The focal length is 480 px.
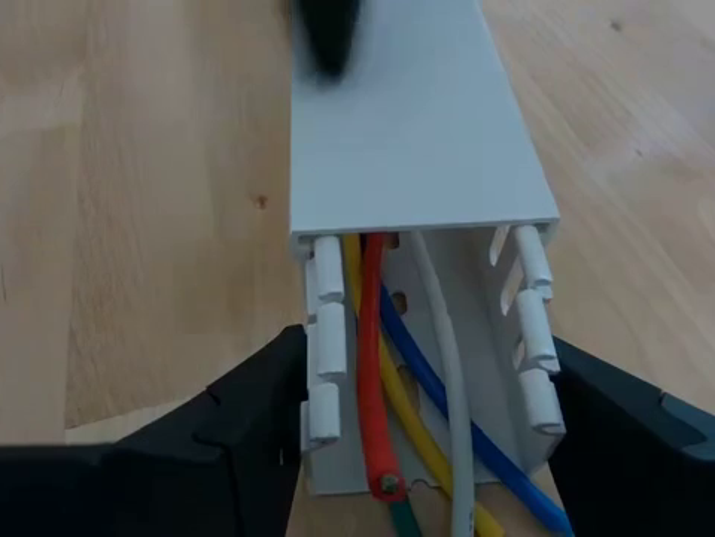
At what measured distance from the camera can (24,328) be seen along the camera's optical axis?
0.127 m

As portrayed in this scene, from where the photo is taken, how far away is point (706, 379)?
0.114m

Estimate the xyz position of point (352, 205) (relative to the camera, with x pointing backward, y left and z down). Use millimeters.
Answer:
(-90, 1, -12)

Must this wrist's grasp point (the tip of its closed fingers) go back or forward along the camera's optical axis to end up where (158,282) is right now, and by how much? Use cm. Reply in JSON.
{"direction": "forward", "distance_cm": 2.5}

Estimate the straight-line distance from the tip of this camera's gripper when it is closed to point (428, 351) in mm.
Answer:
10

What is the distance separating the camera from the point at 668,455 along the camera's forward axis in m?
0.059

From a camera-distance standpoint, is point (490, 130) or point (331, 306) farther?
point (490, 130)

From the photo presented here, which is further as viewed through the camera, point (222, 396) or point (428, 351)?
point (428, 351)

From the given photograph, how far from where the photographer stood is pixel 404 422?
107 millimetres

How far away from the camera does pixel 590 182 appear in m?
0.153

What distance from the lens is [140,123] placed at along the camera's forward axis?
0.174m

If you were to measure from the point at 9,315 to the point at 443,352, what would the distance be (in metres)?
0.113

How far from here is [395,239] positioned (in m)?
0.135

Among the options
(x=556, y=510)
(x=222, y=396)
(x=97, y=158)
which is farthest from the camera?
(x=97, y=158)

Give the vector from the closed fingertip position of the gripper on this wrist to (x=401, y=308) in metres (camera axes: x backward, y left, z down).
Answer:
(-0.017, 0.002, -0.009)

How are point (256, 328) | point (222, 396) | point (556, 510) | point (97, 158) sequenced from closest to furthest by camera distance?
point (222, 396)
point (556, 510)
point (256, 328)
point (97, 158)

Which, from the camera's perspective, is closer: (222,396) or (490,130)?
(222,396)

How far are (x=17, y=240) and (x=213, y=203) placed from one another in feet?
0.188

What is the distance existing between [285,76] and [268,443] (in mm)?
150

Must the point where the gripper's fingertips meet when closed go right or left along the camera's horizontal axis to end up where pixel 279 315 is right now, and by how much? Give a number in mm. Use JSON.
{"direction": "left", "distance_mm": 33}

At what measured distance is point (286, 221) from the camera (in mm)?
146

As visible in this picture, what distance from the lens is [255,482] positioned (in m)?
0.071

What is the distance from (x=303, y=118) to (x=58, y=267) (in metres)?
0.086

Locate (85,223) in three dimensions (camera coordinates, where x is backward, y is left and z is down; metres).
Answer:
(-0.147, 0.081, -0.014)

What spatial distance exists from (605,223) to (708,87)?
8.8cm

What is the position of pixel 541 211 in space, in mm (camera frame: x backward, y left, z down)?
(-89, -34, -11)

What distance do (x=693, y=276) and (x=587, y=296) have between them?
0.103 ft
